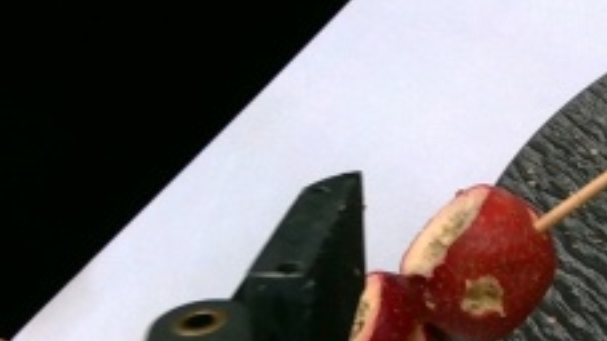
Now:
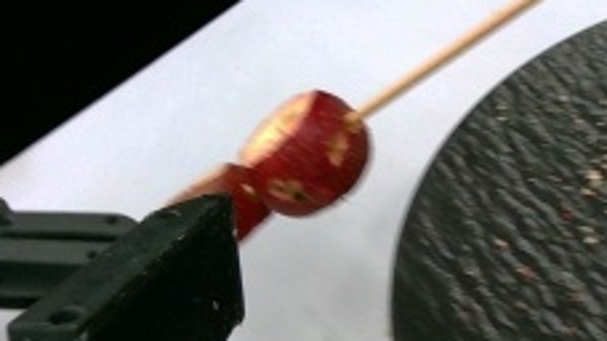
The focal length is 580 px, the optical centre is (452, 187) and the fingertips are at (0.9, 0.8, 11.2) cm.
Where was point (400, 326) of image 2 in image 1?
out of view
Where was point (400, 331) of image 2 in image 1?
out of view
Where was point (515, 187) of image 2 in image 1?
[557, 256]
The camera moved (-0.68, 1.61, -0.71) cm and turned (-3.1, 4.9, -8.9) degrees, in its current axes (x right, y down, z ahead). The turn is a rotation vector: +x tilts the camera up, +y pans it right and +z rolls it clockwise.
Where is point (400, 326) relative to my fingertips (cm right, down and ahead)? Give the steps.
Same point in image 1: out of view, so can't triangulate
Depth by eye: about 17.2 cm
Right of the camera = (x - centre x) * depth / focal length = (400 - 452) * 17.2 / 580 = -1.5 cm
Down from the camera = (y - centre y) * depth / focal length = (326 - 187) * 17.2 / 580 = 4.1 cm
Offset = (right, down, depth) - fingertips = (-1.5, 4.1, 17.2) - (0.9, 0.8, 11.2) = (-2.4, 3.3, 6.0) cm
Between the fingers? no
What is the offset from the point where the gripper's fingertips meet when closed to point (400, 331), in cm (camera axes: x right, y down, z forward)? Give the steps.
Same point in image 1: out of view, so can't triangulate
Depth by eye: about 17.1 cm
Right of the camera = (x - centre x) * depth / focal length = (400 - 452) * 17.1 / 580 = -1.5 cm
Down from the camera = (y - centre y) * depth / focal length = (331 - 187) * 17.1 / 580 = 4.2 cm
Offset = (right, down, depth) - fingertips = (-1.5, 4.2, 17.1) - (0.9, 0.8, 11.2) = (-2.4, 3.4, 5.9) cm
Between the fingers? no
